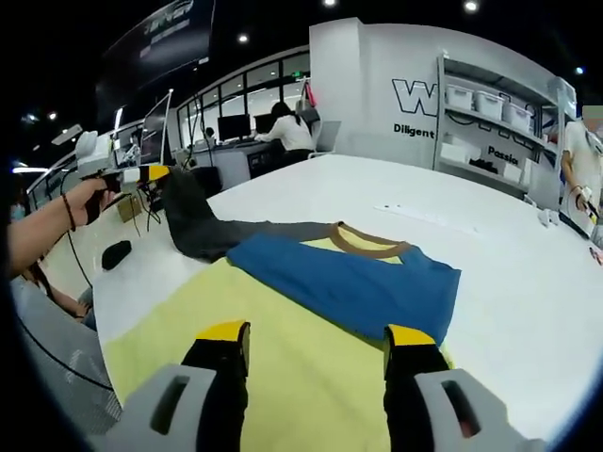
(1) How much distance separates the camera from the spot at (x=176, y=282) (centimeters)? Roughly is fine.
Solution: 25 cm
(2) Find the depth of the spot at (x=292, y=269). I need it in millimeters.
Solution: 264 mm
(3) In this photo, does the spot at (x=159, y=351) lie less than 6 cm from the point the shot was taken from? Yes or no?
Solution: No
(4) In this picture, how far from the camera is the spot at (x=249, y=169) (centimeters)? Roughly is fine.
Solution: 199 cm
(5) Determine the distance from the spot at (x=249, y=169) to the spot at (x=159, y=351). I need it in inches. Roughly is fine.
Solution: 82 in
